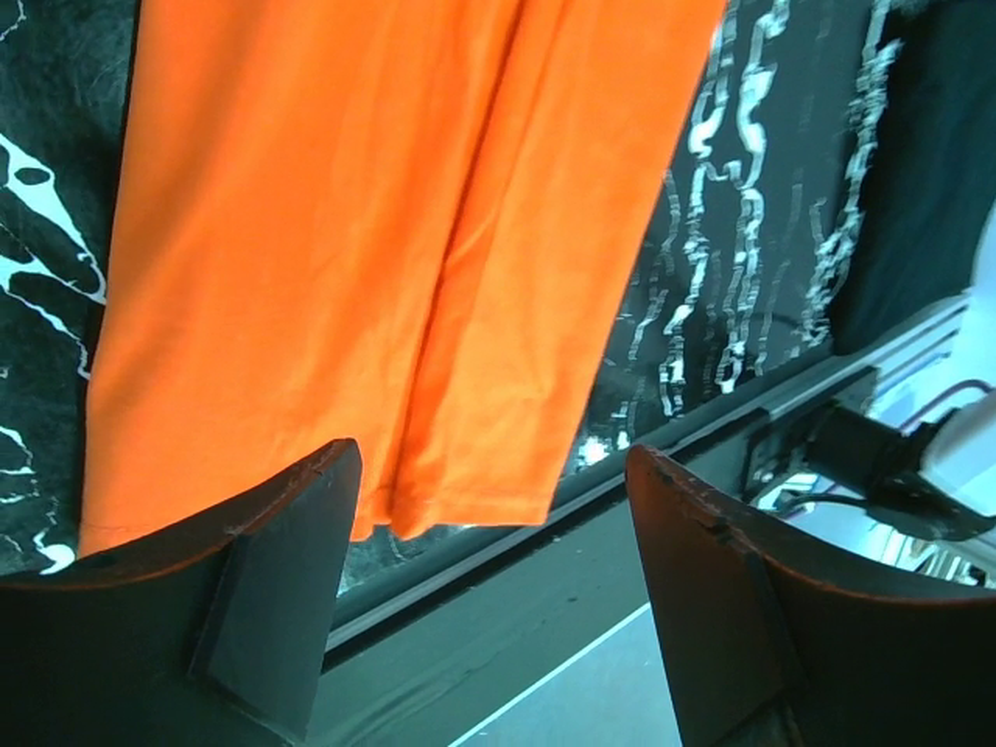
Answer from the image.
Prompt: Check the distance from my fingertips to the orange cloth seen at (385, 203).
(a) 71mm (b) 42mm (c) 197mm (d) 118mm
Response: d

